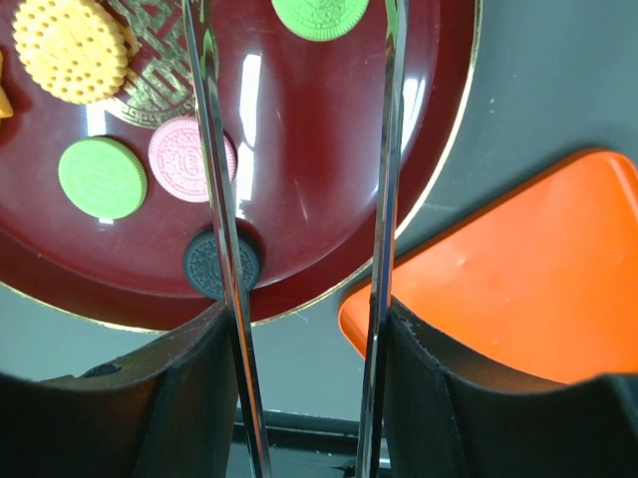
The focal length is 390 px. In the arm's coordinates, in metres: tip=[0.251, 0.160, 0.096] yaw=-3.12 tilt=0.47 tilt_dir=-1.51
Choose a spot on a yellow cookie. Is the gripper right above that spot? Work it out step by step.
Yellow cookie: pixel (70, 42)
Where the gripper would land: (313, 222)
Offset right in the image ≈ -0.110 m
Offset up in the image ≈ 0.090 m
Image right, in the arm's axes = (cos(yaw), sin(yaw)) = (cos(-3.12), sin(-3.12)) = (-1.000, -0.022)
Image up, in the arm's axes = (-sin(yaw), cos(yaw)) = (0.022, -1.000)
Move = offset right · image right + offset up · image up = -0.110 · (-1.000, -0.022) + 0.090 · (0.022, -1.000) = (0.112, -0.088) m
Goal = tip + move = (0.251, 0.160) + (0.112, -0.088) = (0.363, 0.072) m
Distance to move = √(0.112² + (-0.088)²) = 0.142 m
Lined up (within 0.02 m)? 0.142 ≥ 0.02, so no
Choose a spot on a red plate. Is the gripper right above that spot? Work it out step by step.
Red plate: pixel (302, 102)
Where the gripper would land: (313, 222)
Offset right in the image ≈ -0.006 m
Offset up in the image ≈ 0.065 m
Image right, in the arm's axes = (cos(yaw), sin(yaw)) = (cos(-3.12), sin(-3.12)) = (-1.000, -0.022)
Image up, in the arm's axes = (-sin(yaw), cos(yaw)) = (0.022, -1.000)
Move = offset right · image right + offset up · image up = -0.006 · (-1.000, -0.022) + 0.065 · (0.022, -1.000) = (0.007, -0.065) m
Goal = tip + move = (0.251, 0.160) + (0.007, -0.065) = (0.258, 0.095) m
Distance to move = √(0.007² + (-0.065)²) = 0.065 m
Lined up (within 0.02 m)? 0.065 ≥ 0.02, so no
